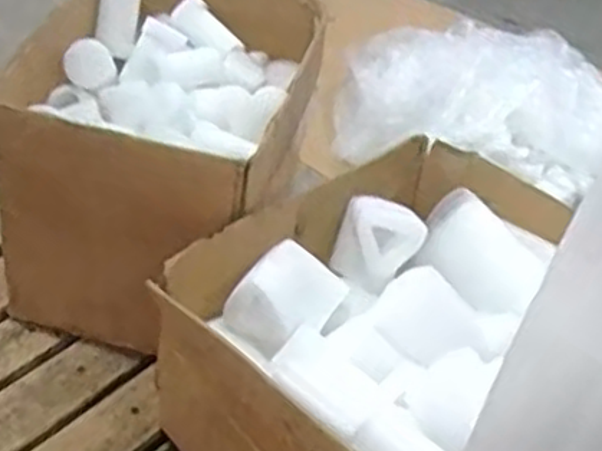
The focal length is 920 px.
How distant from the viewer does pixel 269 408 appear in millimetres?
851

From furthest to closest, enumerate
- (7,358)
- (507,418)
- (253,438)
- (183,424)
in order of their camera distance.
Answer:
(7,358)
(183,424)
(253,438)
(507,418)

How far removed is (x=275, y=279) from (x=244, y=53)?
1.429ft

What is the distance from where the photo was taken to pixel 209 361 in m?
0.892

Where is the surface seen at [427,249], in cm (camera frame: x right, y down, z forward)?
(15.1, 2.9, 113.4)

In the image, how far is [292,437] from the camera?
0.835 meters

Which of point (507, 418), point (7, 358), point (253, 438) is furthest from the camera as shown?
point (7, 358)

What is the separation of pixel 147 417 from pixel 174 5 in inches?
23.03

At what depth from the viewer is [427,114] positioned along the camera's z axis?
8.313 ft

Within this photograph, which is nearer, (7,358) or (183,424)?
(183,424)

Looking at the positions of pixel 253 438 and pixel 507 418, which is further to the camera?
pixel 253 438

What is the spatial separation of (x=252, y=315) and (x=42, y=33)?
1.419 feet

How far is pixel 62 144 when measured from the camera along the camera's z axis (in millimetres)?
1029

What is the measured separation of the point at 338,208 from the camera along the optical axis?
111.5 centimetres

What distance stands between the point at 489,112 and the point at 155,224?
1.634 meters

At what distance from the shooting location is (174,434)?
1.060 metres

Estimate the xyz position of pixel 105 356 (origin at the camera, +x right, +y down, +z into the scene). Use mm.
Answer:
(-258, 174, 1195)

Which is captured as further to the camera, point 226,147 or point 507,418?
point 226,147

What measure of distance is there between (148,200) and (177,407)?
24.2 centimetres

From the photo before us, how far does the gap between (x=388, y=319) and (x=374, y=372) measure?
5.6cm

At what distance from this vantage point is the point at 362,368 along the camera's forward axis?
952 millimetres

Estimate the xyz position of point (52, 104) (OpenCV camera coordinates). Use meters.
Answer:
(-0.321, -0.157, 1.161)

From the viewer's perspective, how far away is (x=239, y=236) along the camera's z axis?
3.373ft
